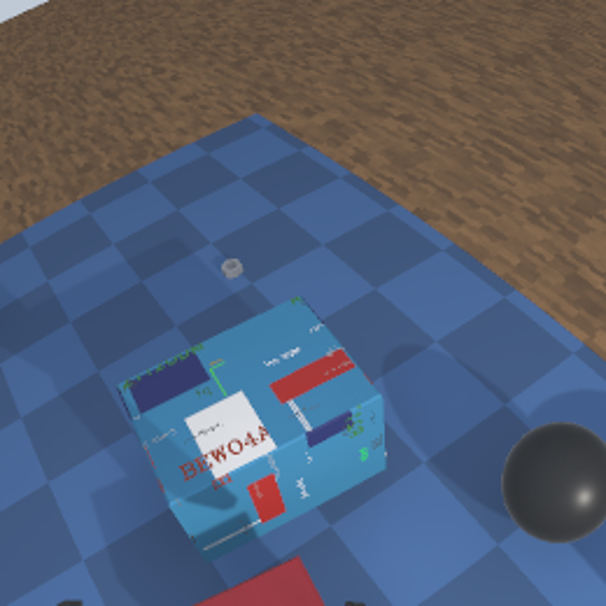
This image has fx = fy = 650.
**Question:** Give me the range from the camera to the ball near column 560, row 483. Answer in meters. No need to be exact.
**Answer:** 0.19 m

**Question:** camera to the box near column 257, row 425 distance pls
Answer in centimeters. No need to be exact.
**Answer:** 21 cm

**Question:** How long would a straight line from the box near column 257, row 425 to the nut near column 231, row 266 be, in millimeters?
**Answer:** 148 mm

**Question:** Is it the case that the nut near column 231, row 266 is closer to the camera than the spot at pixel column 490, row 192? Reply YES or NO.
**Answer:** YES

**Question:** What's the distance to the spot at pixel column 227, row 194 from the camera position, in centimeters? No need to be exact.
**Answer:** 39 cm

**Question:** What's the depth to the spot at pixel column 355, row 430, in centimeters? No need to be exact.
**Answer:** 22 cm

